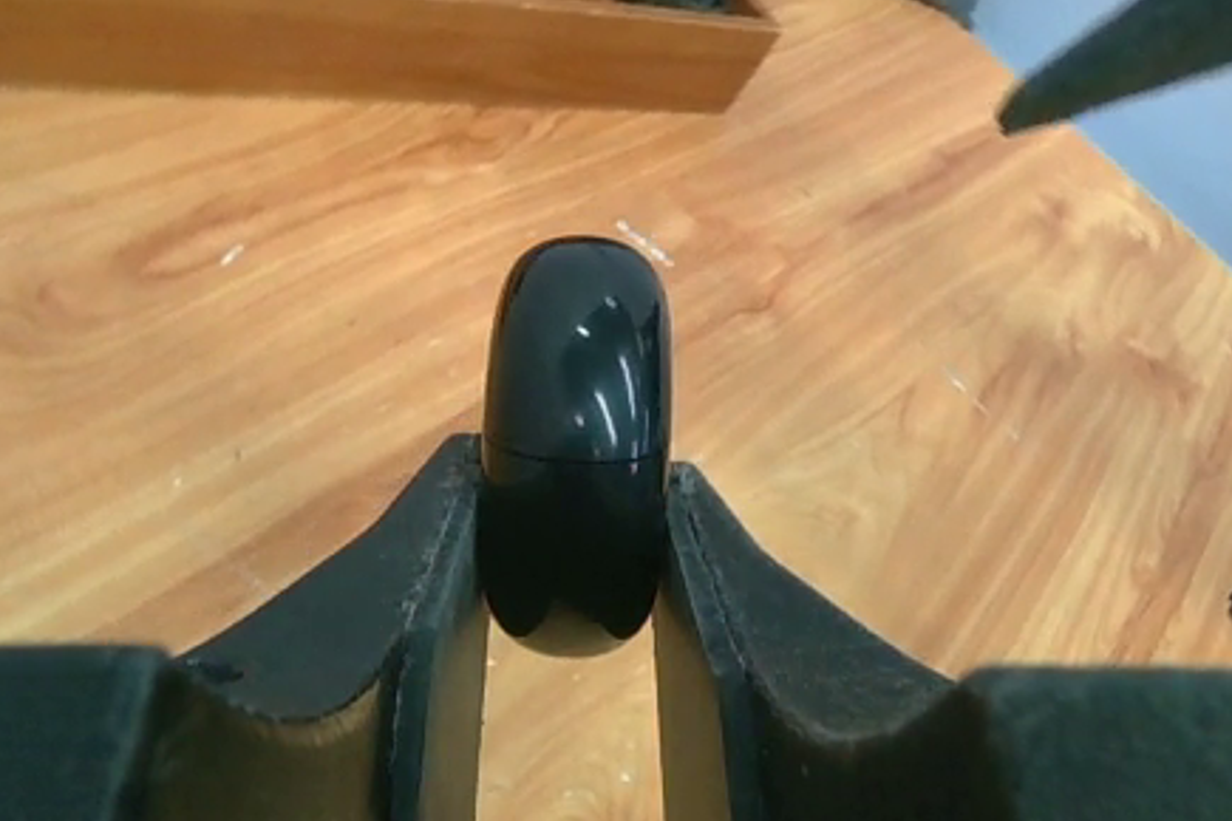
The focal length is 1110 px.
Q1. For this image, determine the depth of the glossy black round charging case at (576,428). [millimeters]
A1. ~112 mm

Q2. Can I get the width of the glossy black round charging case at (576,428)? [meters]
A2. ~0.020 m

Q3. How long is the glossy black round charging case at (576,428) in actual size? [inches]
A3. ~1.7 in

